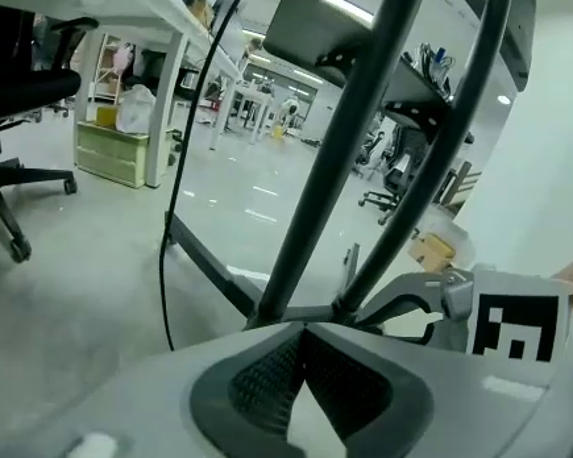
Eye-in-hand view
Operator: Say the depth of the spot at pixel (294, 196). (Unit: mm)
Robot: 1446 millimetres.
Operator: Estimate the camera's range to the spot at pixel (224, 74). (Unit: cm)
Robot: 128.4 centimetres.
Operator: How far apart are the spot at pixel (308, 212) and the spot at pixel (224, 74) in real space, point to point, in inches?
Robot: 64.5 inches.
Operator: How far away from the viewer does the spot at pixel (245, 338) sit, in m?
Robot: 0.085 metres.
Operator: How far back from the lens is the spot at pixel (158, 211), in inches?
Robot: 28.1 inches.
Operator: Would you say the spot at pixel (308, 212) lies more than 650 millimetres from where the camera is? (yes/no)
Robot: No.
